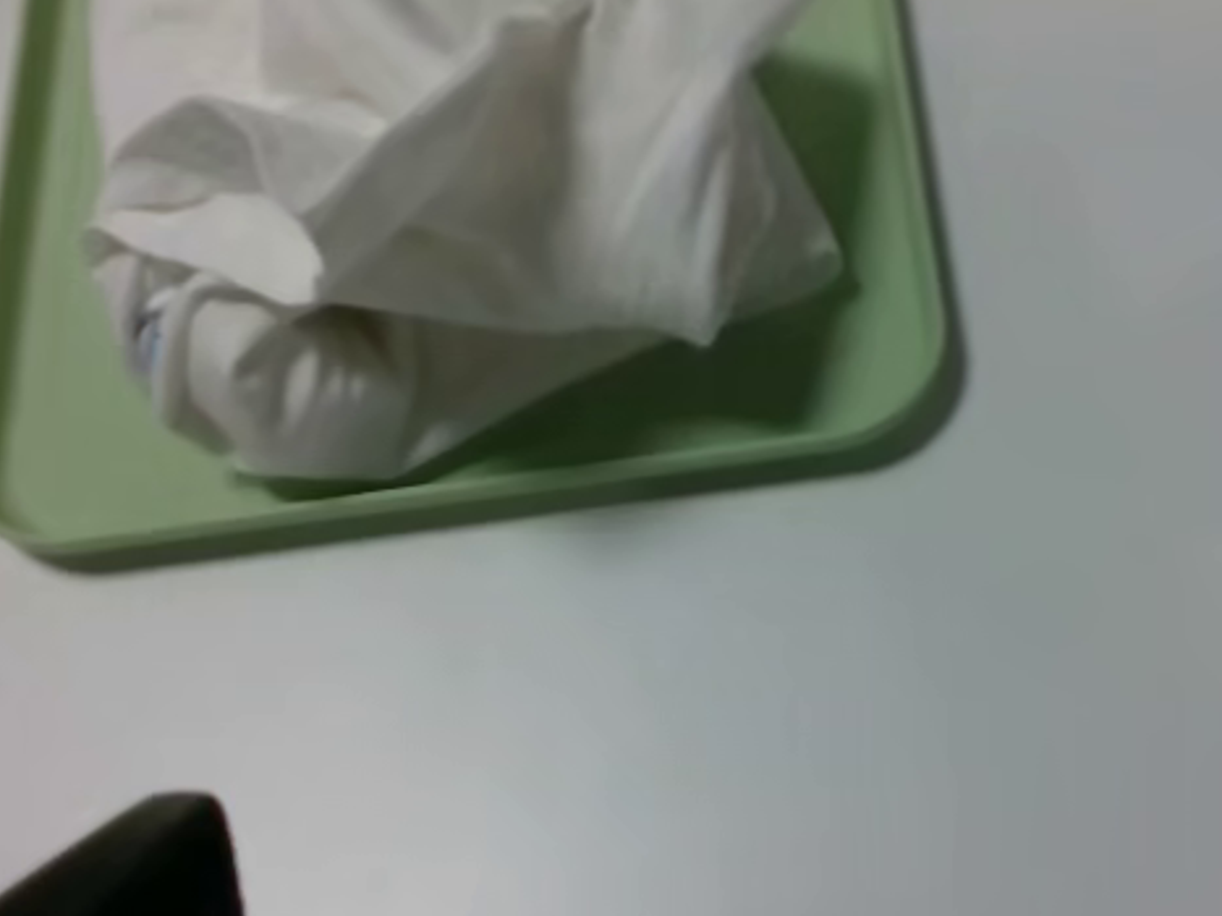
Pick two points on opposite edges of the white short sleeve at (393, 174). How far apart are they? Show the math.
Real size ~ 15.8 cm
Endpoints: (105, 174), (802, 174)
Size in pixels = 802 - 105 = 697 px
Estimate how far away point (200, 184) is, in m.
0.362
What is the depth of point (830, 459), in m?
0.409
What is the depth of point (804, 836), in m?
0.374
